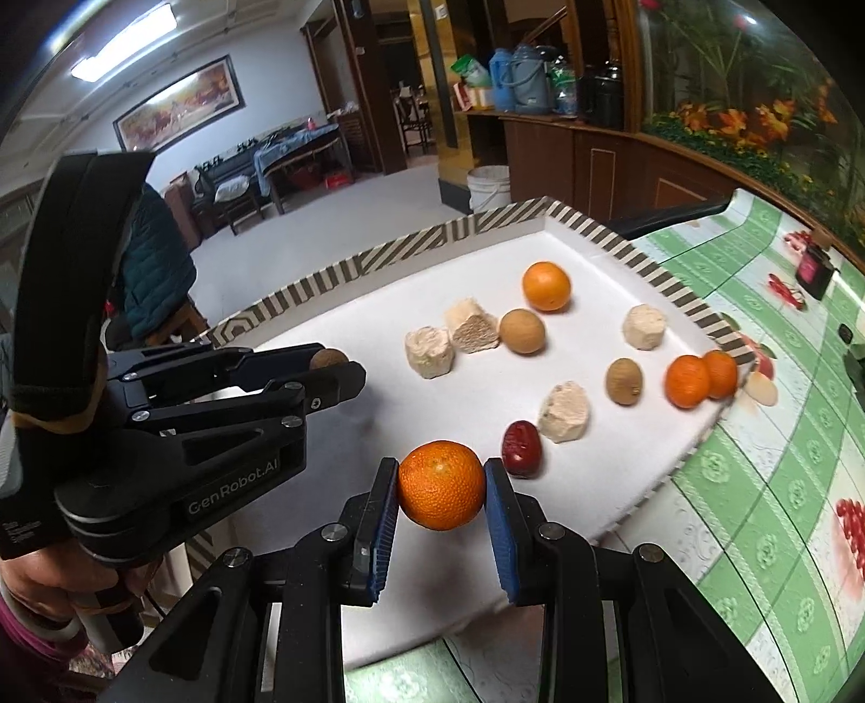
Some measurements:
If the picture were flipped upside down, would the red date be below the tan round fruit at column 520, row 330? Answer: no
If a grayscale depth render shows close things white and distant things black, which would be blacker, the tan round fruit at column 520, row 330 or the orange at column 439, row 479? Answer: the tan round fruit
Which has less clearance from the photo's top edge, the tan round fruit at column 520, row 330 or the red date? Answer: the tan round fruit
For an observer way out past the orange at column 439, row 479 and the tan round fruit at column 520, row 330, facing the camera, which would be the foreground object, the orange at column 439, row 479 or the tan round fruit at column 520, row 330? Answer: the tan round fruit
